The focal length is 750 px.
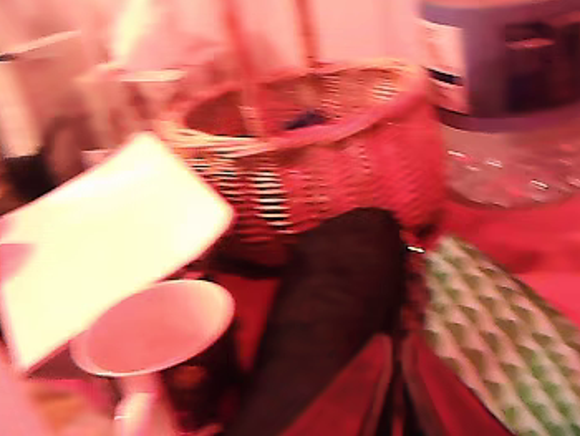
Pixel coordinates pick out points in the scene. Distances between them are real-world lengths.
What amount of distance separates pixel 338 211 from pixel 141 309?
16.2cm

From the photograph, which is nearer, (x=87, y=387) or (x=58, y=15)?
(x=87, y=387)

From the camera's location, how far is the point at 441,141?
0.589 meters

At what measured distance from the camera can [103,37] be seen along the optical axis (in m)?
0.779

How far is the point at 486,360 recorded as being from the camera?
404mm

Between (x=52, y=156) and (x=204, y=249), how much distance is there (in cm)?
31.0

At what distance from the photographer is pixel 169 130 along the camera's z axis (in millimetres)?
584

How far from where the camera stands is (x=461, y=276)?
0.446 metres

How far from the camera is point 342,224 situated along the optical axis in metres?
0.509

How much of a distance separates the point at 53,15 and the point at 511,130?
19.35 inches

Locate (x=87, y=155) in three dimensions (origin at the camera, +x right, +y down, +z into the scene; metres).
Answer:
(-0.179, -0.057, 0.698)

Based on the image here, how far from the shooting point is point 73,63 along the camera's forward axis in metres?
0.749

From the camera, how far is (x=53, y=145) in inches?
28.28

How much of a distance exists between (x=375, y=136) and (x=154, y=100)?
25.8 centimetres

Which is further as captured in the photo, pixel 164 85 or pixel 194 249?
pixel 164 85

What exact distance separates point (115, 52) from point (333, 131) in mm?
321

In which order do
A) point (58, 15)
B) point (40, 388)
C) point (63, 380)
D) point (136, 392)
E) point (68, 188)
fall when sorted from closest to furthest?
point (136, 392) → point (63, 380) → point (40, 388) → point (68, 188) → point (58, 15)

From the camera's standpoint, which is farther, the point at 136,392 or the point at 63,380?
the point at 63,380

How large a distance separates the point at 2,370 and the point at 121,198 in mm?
297

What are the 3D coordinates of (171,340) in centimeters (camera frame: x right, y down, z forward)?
(-6.7, 7.1, 44.7)

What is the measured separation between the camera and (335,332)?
0.411 meters

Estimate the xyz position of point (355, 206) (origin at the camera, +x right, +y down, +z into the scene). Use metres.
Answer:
(0.047, -0.008, 0.541)

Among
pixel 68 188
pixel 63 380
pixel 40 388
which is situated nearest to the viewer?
pixel 63 380
